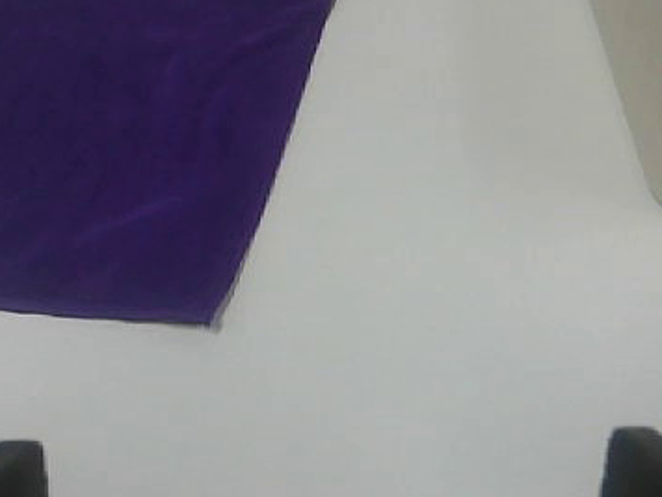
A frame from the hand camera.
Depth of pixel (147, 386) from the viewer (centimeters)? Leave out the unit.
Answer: 41.5
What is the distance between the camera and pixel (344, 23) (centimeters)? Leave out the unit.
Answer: 57.2
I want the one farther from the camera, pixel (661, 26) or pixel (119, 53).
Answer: pixel (119, 53)
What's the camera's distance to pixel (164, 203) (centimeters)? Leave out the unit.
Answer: 48.2
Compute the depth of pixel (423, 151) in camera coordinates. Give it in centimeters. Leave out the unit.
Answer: 49.8
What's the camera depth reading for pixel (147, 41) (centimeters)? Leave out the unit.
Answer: 56.8
